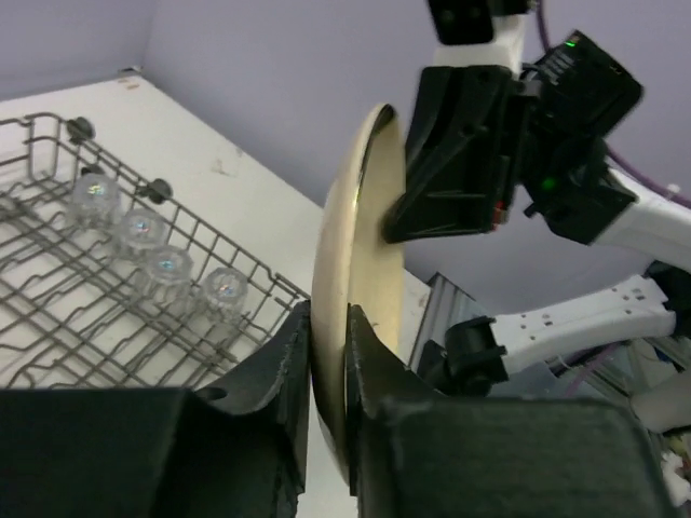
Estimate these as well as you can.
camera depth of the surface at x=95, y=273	48 cm.
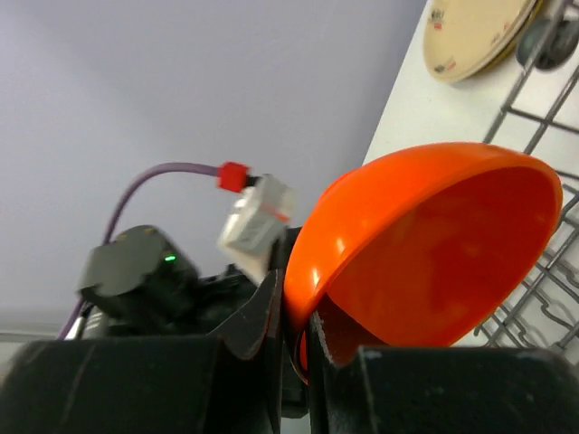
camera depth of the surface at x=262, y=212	22 cm.
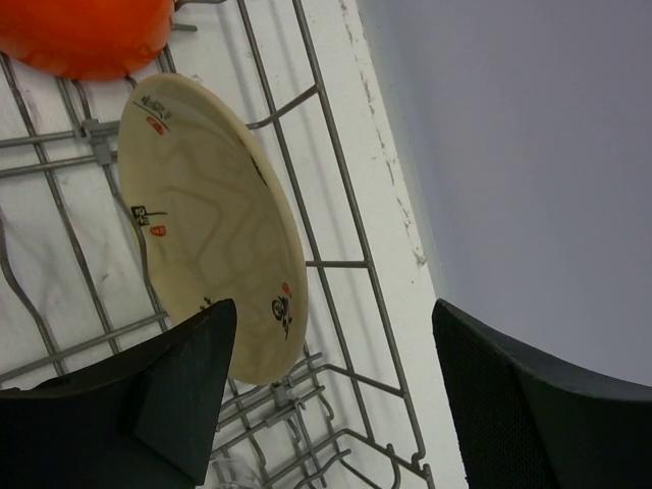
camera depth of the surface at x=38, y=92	22 cm.
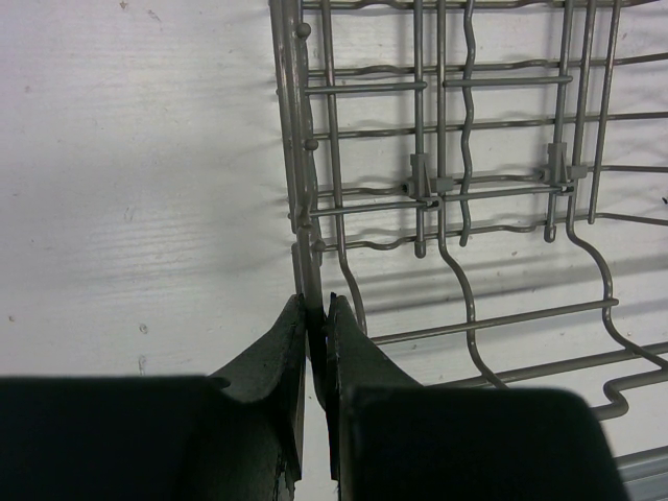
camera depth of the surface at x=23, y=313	20 cm.
